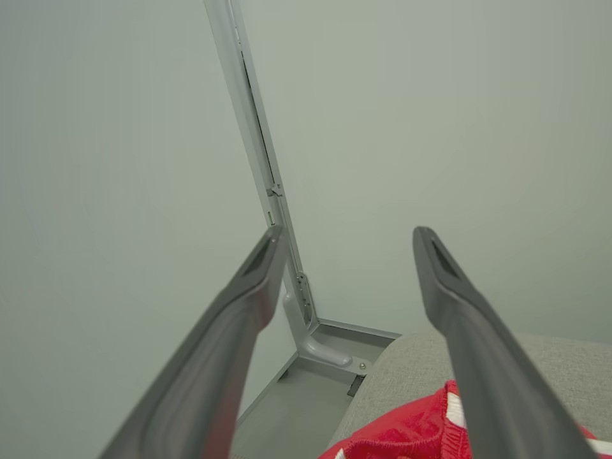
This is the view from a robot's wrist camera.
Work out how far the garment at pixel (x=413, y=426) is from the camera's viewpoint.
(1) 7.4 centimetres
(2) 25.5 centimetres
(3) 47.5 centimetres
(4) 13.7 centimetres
2
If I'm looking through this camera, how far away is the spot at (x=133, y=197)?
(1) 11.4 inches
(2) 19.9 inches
2
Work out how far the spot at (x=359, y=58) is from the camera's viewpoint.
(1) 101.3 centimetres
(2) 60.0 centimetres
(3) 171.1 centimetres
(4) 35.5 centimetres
2
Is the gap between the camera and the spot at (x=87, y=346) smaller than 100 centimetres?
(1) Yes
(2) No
1
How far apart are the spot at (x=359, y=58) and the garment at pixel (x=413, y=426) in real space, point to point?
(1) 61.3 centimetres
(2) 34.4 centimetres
1
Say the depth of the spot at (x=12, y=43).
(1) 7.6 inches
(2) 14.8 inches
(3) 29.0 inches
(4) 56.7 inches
2
